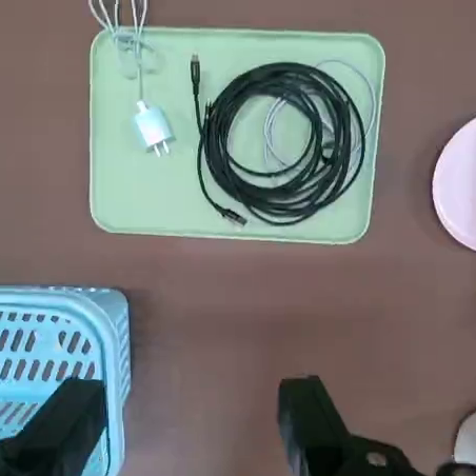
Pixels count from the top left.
### The green tray — real length, in cm? Just the number.
37.7

### Do you know how wide the green tray is, in cm? Just the number.
26.8

### Quick one: depth of the green tray, in cm? Just the number.
55.8

